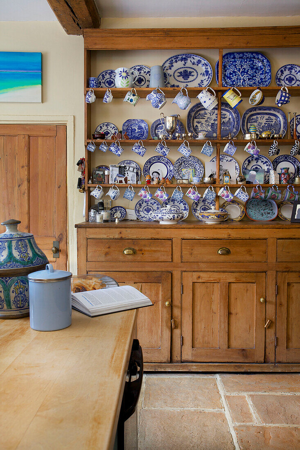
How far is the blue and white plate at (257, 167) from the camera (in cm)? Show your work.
Edge pixels: (241, 169), (272, 169)
Physical size: about 27.3 cm
Apparent size = 272 - 241 = 31 px
Focal length: about 340 px
Depth = focal length * physical size / apparent size = 340 * 27.3 / 31 = 299.4 cm
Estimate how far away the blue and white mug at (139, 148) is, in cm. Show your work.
Edge pixels: (134, 144), (146, 151)
Physical size: about 11.5 cm
Apparent size = sqrt((146 - 134)^2 + (151 - 144)^2) = 14 px
Depth = focal length * physical size / apparent size = 340 * 11.5 / 14 = 279.3 cm
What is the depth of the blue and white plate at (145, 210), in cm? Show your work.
Edge pixels: (134, 207), (160, 207)
Physical size: about 23.1 cm
Apparent size = 160 - 134 = 26 px
Depth = focal length * physical size / apparent size = 340 * 23.1 / 26 = 302.1 cm
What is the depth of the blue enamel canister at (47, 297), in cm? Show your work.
Edge pixels: (49, 263), (49, 331)
Physical size: about 18.6 cm
Apparent size = 331 - 263 = 68 px
Depth = focal length * physical size / apparent size = 340 * 18.6 / 68 = 93.0 cm
